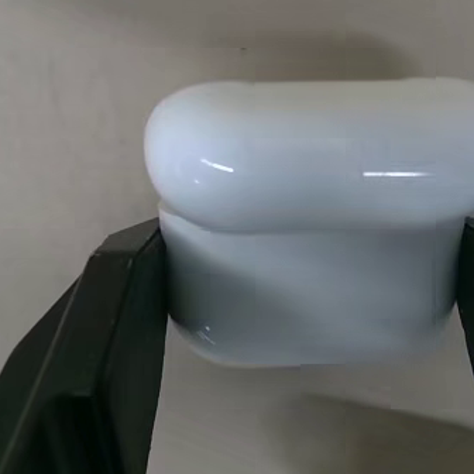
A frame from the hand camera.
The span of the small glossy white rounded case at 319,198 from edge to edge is 4.6 cm.
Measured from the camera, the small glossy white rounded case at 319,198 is 7.5 cm away.
